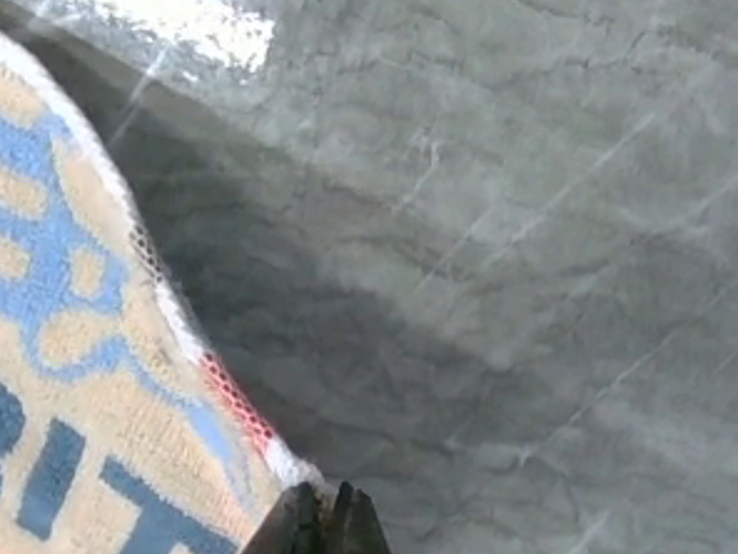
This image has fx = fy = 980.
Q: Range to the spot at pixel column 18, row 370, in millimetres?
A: ~208mm
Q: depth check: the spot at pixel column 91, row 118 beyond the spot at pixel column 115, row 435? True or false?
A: false
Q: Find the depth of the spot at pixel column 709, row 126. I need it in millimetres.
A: ~155mm
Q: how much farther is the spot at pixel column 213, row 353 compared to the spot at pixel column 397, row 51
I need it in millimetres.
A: ~29mm
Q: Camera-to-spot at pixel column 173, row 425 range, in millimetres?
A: ~203mm
